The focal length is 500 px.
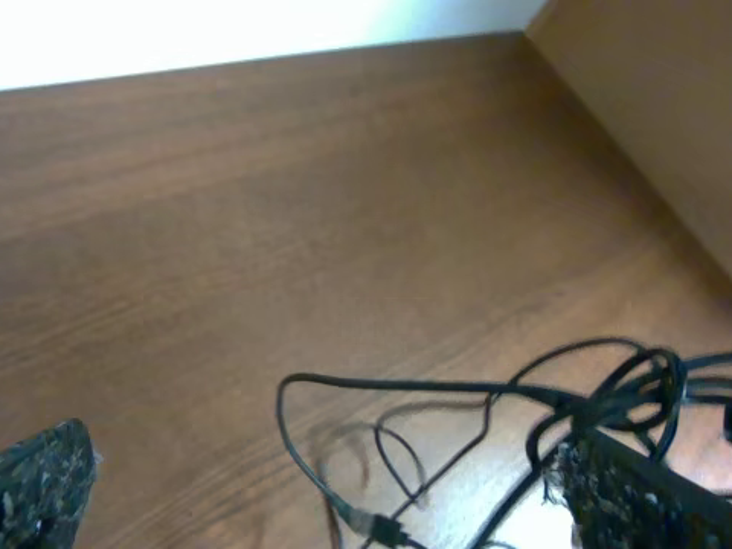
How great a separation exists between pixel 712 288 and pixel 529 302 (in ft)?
1.289

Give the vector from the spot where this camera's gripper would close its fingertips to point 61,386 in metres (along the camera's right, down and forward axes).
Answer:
(-0.210, 0.046, 0.243)

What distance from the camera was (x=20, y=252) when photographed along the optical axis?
14.47 inches

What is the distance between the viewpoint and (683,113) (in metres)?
0.794

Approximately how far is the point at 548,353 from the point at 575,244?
0.192 metres

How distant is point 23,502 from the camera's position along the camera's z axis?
0.071 metres

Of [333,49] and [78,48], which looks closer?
[78,48]

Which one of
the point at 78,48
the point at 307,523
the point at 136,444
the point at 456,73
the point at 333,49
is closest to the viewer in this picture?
the point at 136,444

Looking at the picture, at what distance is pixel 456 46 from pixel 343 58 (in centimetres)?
23.6

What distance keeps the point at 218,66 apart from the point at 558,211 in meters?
0.481

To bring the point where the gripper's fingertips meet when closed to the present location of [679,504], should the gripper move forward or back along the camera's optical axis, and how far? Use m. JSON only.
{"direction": "back", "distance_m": 0.025}

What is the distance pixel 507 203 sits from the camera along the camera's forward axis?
0.656 metres

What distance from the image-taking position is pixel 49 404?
13.01 inches

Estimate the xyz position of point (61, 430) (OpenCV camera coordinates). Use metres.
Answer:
(-0.052, 0.027, 0.082)

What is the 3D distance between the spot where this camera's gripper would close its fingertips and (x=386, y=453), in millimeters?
350

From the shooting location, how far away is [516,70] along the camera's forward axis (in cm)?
83.8

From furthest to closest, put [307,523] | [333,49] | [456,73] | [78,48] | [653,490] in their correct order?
[456,73], [333,49], [78,48], [307,523], [653,490]

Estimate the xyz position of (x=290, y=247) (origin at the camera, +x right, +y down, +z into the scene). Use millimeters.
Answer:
(-74, -26, 478)

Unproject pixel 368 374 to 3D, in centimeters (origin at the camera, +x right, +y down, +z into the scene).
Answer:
(0.2, 9.1, 45.1)

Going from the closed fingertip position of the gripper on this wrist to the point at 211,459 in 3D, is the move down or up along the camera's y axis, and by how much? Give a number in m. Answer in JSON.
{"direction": "down", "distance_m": 0.104}

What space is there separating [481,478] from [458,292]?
190mm

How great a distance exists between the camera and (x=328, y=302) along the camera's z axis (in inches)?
18.40

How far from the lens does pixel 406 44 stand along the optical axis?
0.730m

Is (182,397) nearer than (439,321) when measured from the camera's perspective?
Yes

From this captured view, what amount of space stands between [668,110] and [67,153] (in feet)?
2.789

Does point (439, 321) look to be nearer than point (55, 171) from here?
No

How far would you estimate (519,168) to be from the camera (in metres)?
0.706
